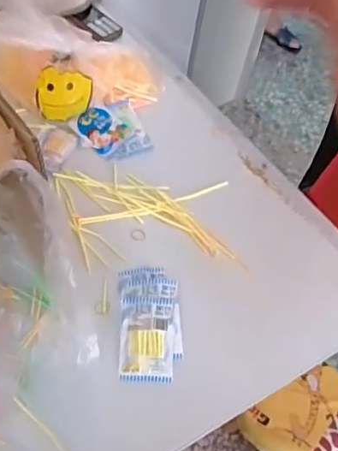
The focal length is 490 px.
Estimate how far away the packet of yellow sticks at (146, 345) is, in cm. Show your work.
Edge pixels: (148, 297), (145, 382)
Actual size ≈ 10.3 cm
Size in pixels = √((148 − 145)² + (382 − 297)²) = 85 px
Depth = focal length × actual size ÷ size in pixels = 490 × 10.3 ÷ 85 = 59.4 cm
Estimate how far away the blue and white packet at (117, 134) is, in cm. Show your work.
Edge pixels: (96, 105), (126, 158)
Actual size ≈ 9.6 cm
Size in pixels = √((126 − 96)² + (158 − 105)²) = 61 px
Depth = focal length × actual size ÷ size in pixels = 490 × 9.6 ÷ 61 = 77.1 cm
